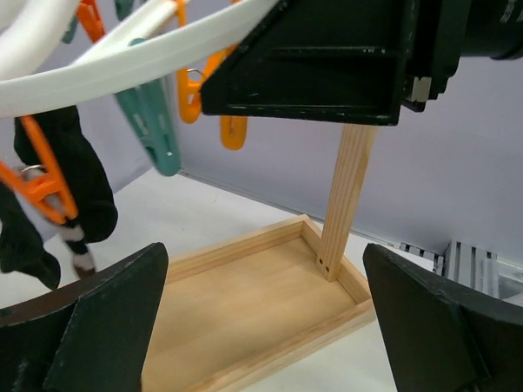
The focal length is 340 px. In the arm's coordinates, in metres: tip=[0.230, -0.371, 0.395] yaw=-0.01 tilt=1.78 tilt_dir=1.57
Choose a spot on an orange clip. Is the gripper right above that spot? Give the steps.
Orange clip: pixel (89, 15)
Where the gripper would land: below the picture
Offset right in the picture ≈ -0.177 m
Offset up in the picture ≈ 0.262 m
Picture right, in the arm's axes = (cos(yaw), sin(yaw)) = (cos(-0.01), sin(-0.01)) = (1.000, -0.010)
Picture up, in the arm's axes = (-sin(yaw), cos(yaw)) = (0.010, 1.000)
Move = offset right · picture right + offset up · picture up = -0.177 · (1.000, -0.010) + 0.262 · (0.010, 1.000) = (-0.174, 0.264) m
Target = tip + move = (0.230, -0.371) + (-0.174, 0.264) = (0.056, -0.107) m
Length of the move = √((-0.174)² + 0.264²) = 0.316 m
Lined up (within 0.02 m)? 0.316 ≥ 0.02, so no
